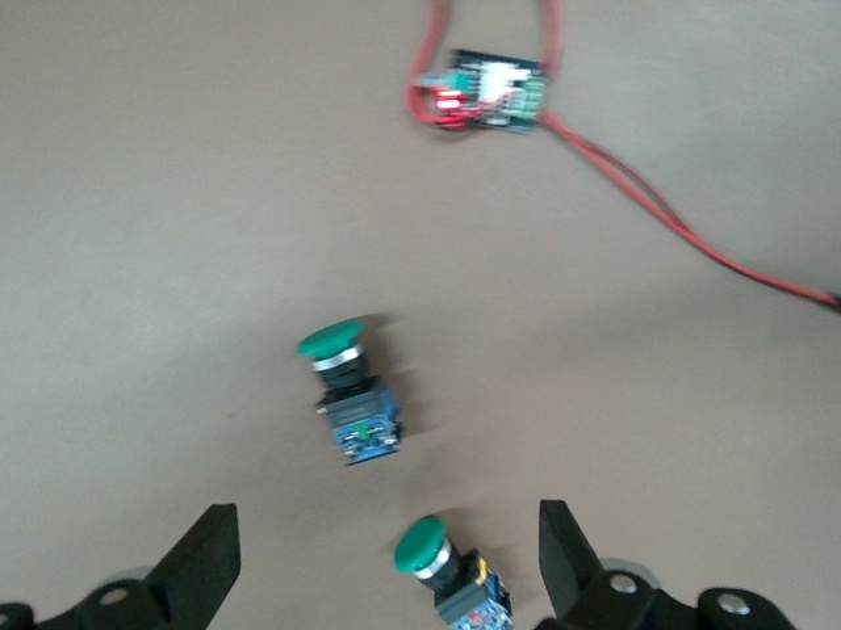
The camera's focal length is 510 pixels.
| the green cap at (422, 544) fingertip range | 16.3 cm |
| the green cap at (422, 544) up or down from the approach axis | down |
